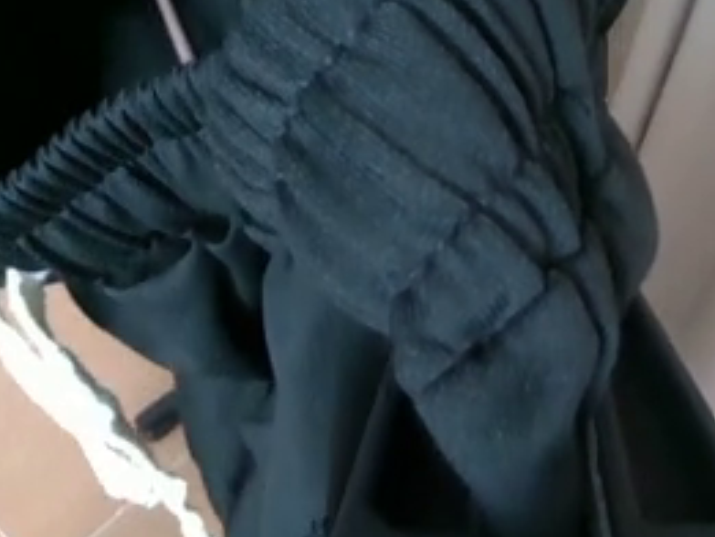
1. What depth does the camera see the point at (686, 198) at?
1148 mm or so.
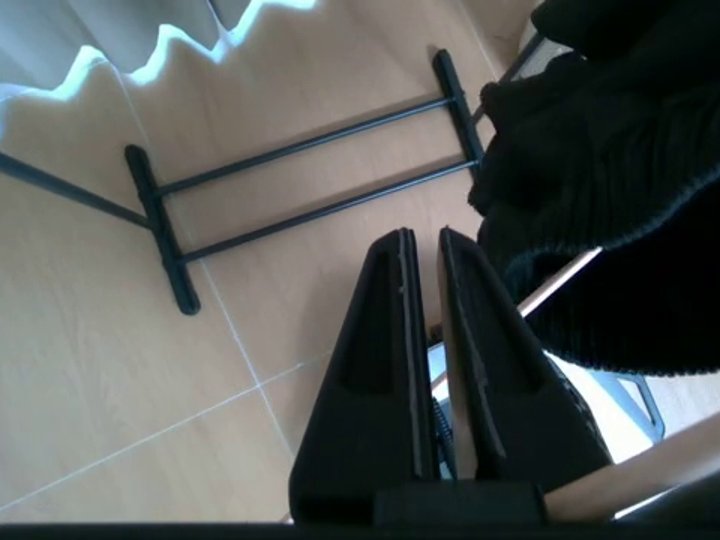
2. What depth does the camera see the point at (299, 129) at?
1267 mm or so.
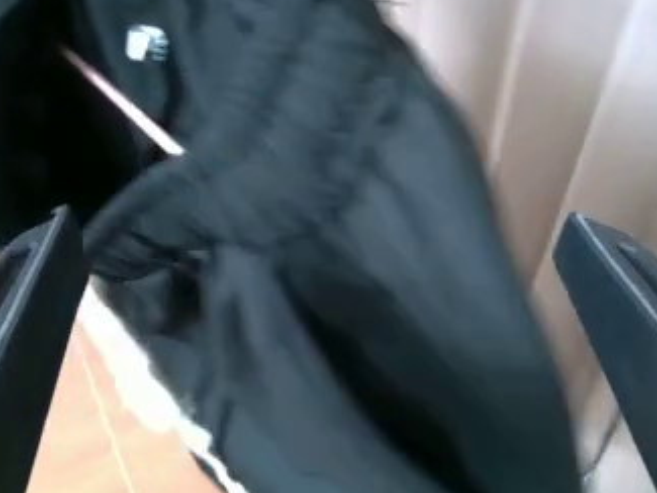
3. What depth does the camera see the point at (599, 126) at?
1070 mm or so.
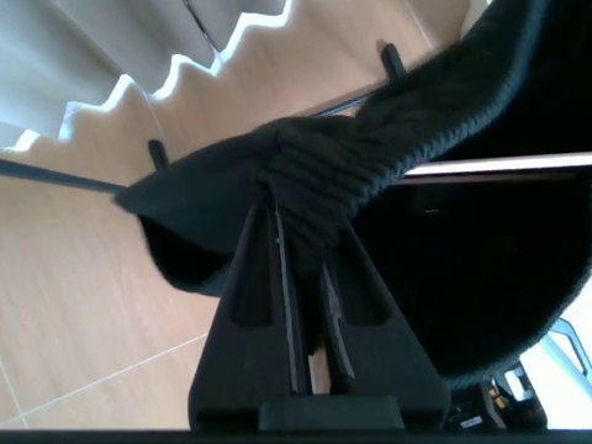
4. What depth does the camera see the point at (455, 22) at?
1288 mm or so.
